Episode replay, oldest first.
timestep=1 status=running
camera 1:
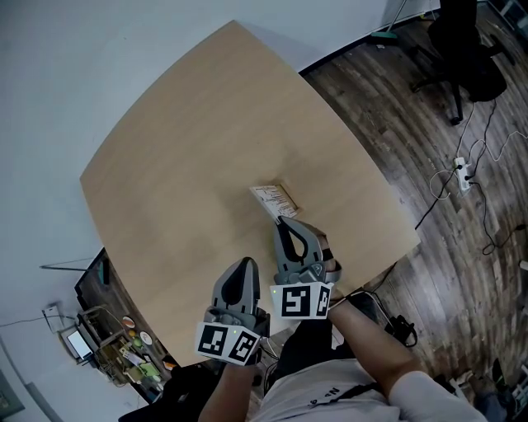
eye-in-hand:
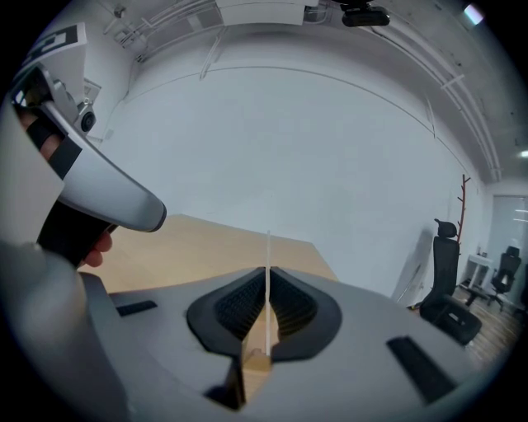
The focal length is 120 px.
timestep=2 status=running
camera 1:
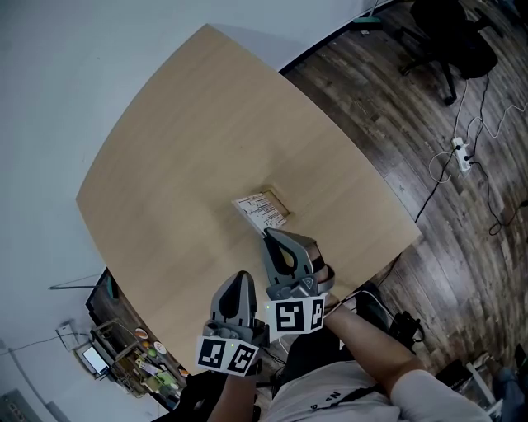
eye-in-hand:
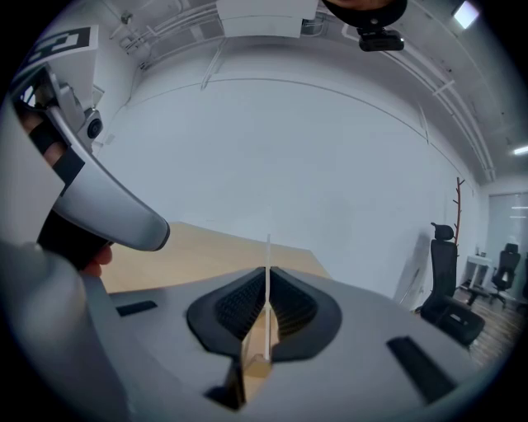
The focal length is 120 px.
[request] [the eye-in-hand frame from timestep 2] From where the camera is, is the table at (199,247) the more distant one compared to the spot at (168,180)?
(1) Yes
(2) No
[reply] 2
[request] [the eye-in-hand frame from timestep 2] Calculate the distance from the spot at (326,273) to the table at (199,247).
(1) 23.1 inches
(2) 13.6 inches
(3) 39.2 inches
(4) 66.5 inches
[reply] 1
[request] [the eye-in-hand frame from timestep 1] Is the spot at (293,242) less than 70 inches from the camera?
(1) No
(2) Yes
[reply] 2
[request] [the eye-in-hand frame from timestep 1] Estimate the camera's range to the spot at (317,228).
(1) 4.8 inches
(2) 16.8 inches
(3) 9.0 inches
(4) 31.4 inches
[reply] 4
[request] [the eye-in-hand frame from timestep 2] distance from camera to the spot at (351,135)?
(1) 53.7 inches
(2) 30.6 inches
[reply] 2
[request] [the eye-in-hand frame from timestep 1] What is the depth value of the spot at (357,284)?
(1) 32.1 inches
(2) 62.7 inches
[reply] 1
